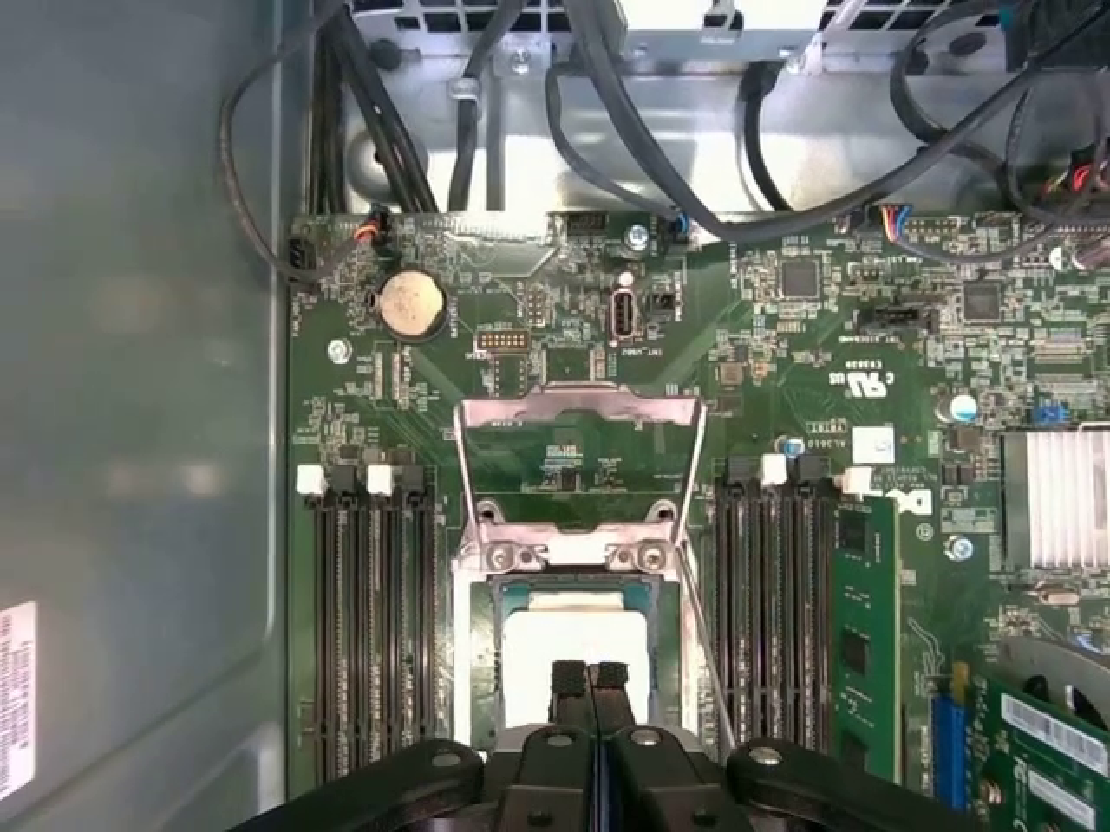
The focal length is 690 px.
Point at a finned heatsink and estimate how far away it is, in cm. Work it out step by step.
Location: (1058, 484)
Edge pixels: (1056, 432), (1056, 567)
Size in pixels = 567 - 432 = 135 px
True size ≈ 4.1 cm
Distance = focal length × true size / size in pixels = 690 × 4.1 / 135 = 21.0 cm
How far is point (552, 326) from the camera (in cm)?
21.8
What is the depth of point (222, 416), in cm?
17.9
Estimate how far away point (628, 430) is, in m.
0.217
